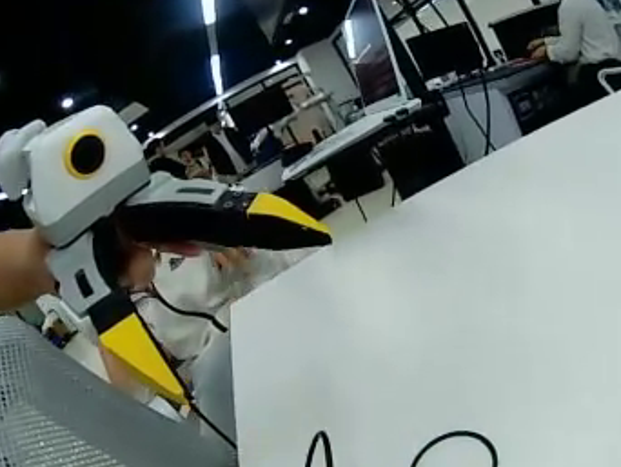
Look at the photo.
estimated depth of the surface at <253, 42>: 419.3 cm
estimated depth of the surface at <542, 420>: 14.0 cm
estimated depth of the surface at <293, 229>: 20.4 cm
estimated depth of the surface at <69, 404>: 18.4 cm
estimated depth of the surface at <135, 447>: 19.6 cm
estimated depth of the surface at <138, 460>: 19.1 cm
